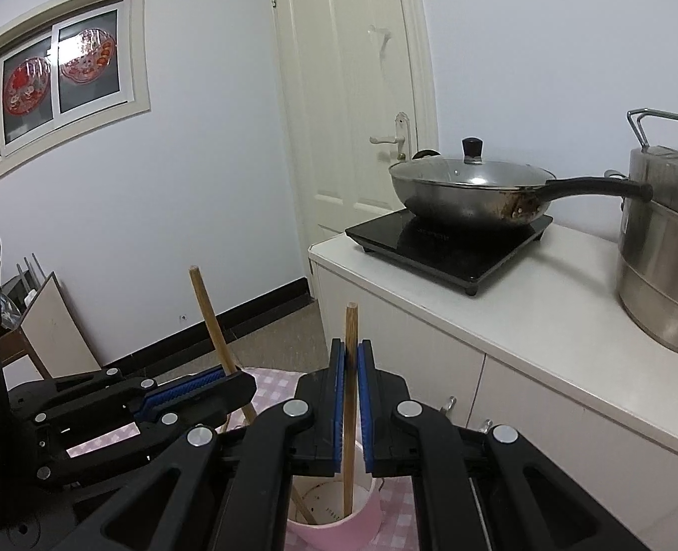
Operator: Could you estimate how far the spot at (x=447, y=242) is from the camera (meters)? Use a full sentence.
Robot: The camera is separated from the spot at (x=447, y=242) by 0.479 m.
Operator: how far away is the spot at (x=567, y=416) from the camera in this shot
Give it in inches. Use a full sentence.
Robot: The spot at (x=567, y=416) lies at roughly 9.7 in from the camera.
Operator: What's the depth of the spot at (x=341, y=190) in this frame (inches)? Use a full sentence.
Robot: From the viewpoint of this photo, the spot at (x=341, y=190) is 51.7 in away.
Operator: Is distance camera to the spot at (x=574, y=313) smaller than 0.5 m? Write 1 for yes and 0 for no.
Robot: 1
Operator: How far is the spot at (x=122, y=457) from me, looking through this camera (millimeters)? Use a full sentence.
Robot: The depth of the spot at (x=122, y=457) is 72 mm.
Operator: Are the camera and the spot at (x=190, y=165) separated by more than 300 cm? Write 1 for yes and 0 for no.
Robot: 0
